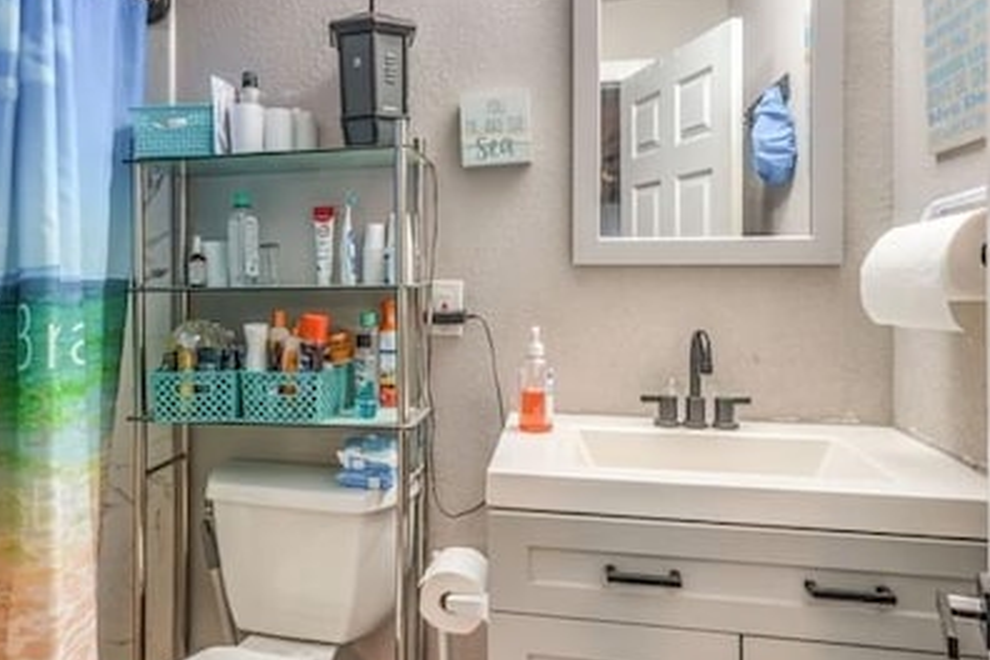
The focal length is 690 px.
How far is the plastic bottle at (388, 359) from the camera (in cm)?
153.3
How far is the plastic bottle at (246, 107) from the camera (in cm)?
155.7
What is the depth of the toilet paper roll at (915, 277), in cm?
100.7
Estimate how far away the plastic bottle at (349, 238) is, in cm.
155.7
